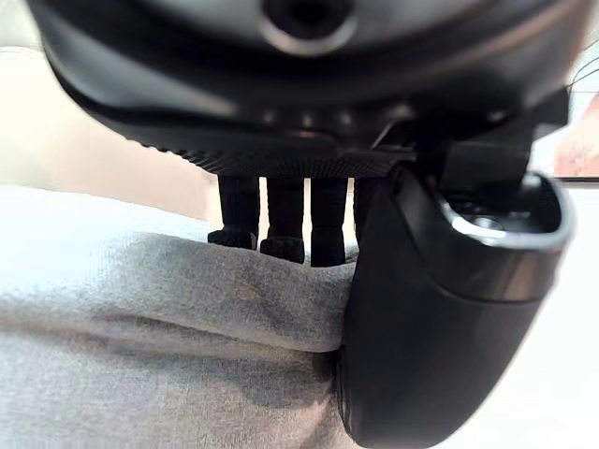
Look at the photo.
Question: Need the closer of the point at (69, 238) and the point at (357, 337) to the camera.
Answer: Going with the point at (357, 337).

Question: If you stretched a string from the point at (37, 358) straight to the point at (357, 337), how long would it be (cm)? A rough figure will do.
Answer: Around 9 centimeters.

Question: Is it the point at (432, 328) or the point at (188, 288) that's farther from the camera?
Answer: Looks like the point at (188, 288).

